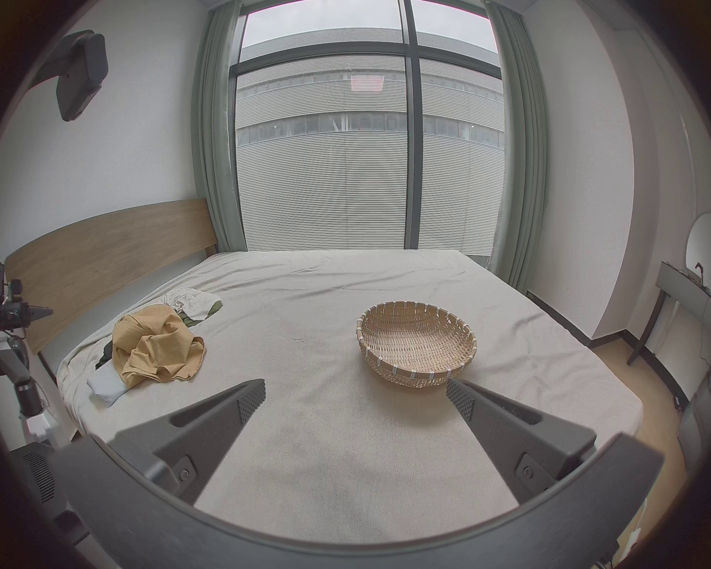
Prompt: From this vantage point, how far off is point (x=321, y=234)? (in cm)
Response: 147.8

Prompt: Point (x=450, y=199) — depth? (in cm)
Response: 125.8

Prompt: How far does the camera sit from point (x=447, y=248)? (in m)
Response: 1.408

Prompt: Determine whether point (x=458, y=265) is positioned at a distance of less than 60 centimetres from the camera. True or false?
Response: false

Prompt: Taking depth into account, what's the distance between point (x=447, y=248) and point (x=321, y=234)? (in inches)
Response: 39.2

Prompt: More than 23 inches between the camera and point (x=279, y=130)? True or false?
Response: true

